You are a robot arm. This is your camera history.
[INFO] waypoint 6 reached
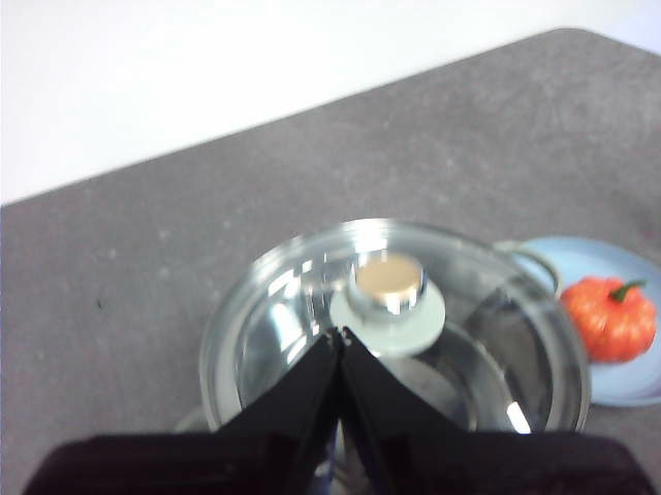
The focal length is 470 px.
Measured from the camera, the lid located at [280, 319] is 36.1 centimeters away.
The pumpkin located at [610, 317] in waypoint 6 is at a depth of 40.8 centimeters.
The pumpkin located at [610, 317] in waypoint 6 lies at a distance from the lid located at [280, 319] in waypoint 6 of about 28.3 centimeters.
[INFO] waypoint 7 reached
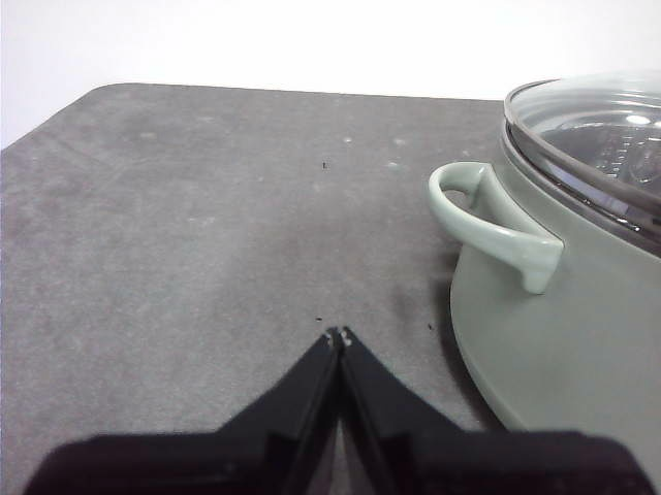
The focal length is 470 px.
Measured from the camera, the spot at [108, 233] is 37.3 centimeters away.
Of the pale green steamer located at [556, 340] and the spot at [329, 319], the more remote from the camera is the spot at [329, 319].
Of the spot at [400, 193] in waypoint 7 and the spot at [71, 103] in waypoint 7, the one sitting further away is the spot at [71, 103] in waypoint 7.
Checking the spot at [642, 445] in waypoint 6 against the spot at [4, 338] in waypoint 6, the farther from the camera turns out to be the spot at [4, 338] in waypoint 6.
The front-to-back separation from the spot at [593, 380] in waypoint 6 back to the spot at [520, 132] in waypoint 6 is 32.0 centimeters.
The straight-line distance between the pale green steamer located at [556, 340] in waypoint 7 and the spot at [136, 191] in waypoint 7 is 37.9 centimeters.
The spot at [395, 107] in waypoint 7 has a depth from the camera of 68.7 centimeters.
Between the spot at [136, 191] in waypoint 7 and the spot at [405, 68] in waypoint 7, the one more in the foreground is the spot at [136, 191] in waypoint 7.
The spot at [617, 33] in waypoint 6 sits 107.5 centimeters from the camera.
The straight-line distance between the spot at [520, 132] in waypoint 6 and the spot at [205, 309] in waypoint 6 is 54.3 centimeters.
